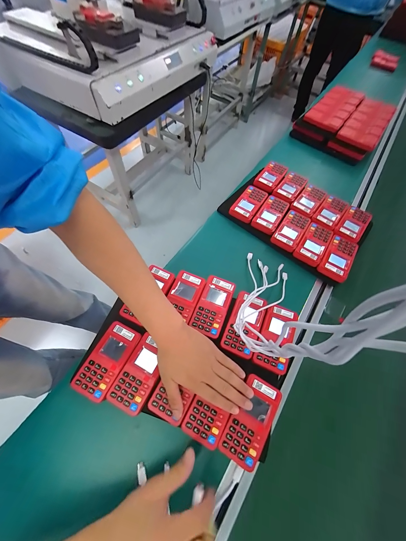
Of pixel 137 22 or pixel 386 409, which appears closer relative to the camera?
pixel 386 409

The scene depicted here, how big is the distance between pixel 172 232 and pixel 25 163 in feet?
5.944

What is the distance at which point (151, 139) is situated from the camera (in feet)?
5.389

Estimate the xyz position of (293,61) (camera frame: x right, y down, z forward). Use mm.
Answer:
(694, -1605, 1622)

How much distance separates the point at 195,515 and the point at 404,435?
1.139 feet

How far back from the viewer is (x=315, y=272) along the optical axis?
48.3 centimetres

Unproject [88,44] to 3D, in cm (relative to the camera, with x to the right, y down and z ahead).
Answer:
(-32.4, -64.1, 60.2)

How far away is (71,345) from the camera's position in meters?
0.886

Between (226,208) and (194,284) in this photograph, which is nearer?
(194,284)

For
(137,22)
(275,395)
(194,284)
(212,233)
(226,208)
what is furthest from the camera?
(137,22)

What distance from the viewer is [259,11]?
1.080 m

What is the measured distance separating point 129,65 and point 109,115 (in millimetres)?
184

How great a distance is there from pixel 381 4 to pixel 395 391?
162.1 cm

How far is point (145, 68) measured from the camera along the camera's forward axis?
766 mm

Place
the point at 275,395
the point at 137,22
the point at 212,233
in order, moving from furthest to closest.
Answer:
the point at 137,22
the point at 212,233
the point at 275,395

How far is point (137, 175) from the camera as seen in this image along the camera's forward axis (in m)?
1.846

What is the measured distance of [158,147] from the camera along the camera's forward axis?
1676 millimetres

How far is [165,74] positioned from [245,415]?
3.784ft

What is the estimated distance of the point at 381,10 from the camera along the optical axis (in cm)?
101.3

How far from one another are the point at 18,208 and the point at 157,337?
0.233 metres

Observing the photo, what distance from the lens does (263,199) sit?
56.4cm

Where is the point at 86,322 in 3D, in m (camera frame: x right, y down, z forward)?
(-0.445, 0.197, 0.808)

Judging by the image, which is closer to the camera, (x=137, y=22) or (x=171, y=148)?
(x=137, y=22)
